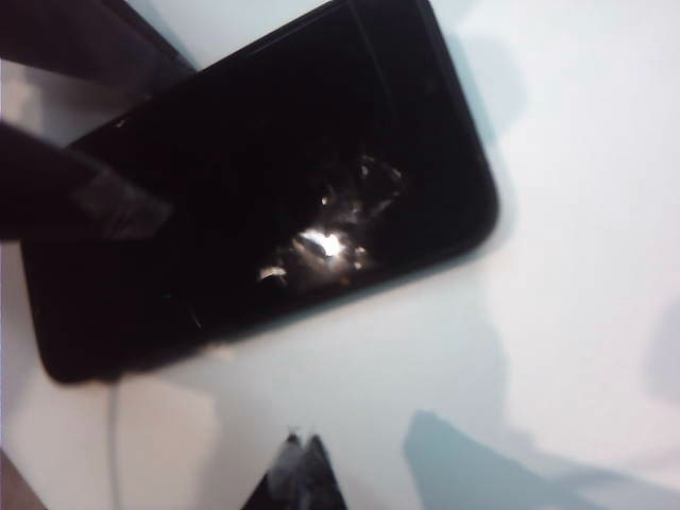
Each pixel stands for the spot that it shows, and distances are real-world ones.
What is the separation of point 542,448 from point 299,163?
9.7 centimetres

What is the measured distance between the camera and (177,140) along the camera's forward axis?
5.93 inches

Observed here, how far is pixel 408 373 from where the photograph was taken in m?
0.132

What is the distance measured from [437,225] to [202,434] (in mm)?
101

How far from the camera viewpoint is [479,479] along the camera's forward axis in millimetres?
124

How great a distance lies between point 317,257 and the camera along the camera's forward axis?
0.443ft

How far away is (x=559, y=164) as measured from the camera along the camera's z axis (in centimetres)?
12.1

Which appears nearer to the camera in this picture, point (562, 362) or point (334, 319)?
point (562, 362)

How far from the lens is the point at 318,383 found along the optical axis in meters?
0.143

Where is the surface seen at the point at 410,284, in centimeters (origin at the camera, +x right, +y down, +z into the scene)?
(1.8, 0.9, 13.3)

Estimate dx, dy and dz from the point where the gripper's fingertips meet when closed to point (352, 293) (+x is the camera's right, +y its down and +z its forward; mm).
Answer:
(11, -26, 40)

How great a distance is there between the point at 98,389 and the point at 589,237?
0.549ft

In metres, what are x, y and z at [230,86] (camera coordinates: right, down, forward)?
(-0.035, -0.050, 0.145)

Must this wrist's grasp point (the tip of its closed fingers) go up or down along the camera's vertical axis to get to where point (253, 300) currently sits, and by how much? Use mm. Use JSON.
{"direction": "up", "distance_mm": 23}

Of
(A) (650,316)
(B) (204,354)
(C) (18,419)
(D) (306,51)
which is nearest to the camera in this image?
(A) (650,316)

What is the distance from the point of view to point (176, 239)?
5.90 inches

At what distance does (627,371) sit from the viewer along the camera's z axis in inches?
4.44

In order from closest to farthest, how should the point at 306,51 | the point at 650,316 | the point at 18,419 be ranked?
the point at 650,316, the point at 306,51, the point at 18,419

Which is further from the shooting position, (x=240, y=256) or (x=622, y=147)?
(x=240, y=256)

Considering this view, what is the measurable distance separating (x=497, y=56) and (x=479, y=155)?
28 millimetres

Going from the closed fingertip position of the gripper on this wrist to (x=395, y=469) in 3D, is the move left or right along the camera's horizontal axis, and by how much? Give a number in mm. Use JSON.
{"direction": "right", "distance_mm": 22}

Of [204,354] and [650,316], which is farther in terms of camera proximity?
[204,354]

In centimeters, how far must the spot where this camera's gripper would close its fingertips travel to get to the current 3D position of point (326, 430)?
4.7

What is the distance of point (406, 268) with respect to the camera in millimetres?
128

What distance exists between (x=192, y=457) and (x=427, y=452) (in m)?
0.078

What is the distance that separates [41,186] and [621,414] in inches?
5.32

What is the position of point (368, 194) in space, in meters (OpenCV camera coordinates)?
(0.006, -0.016, 0.131)
